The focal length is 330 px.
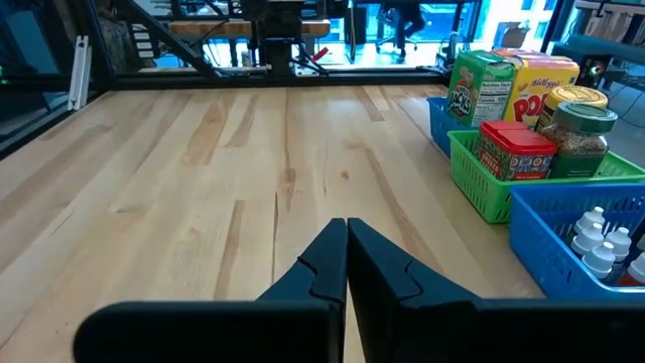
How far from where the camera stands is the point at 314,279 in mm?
66

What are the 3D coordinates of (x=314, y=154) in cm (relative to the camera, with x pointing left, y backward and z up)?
(0.8, -44.9, 3.4)

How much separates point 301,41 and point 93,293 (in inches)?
23.14

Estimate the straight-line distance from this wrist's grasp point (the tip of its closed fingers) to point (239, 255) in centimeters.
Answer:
20.3

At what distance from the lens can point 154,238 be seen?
0.307 meters

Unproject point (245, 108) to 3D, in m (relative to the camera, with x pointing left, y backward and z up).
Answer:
(0.137, -0.596, 0.129)

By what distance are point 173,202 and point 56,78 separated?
0.557 meters

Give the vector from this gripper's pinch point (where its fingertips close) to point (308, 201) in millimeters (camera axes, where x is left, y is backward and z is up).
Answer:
(23, -249, -5)

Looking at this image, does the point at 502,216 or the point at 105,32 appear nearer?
the point at 502,216

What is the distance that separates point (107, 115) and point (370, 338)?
25.12 inches

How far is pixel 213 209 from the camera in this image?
1.132 feet

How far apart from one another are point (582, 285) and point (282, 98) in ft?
1.810

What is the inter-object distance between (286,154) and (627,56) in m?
3.702

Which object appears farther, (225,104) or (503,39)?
(503,39)

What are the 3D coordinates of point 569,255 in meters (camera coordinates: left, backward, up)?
(-0.163, -0.212, -0.050)

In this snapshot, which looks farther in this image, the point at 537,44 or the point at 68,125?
the point at 537,44

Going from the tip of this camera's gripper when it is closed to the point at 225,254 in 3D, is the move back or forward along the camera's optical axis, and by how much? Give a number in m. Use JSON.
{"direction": "forward", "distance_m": 0.181}

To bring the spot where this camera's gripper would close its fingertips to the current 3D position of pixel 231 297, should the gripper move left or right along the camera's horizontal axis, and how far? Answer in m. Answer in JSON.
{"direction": "left", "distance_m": 0.079}

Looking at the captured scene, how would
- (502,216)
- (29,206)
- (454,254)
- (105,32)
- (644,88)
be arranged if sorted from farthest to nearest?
(644,88)
(105,32)
(29,206)
(502,216)
(454,254)

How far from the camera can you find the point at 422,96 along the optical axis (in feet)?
2.175

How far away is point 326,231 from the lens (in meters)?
0.094

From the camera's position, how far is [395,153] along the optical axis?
1.489 feet

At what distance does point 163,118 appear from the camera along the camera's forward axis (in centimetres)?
55.5

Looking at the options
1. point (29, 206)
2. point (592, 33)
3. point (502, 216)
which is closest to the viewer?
point (502, 216)

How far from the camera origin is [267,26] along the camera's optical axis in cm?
65.7

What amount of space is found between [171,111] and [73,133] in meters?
0.151

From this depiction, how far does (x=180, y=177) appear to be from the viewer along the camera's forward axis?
39.6 centimetres
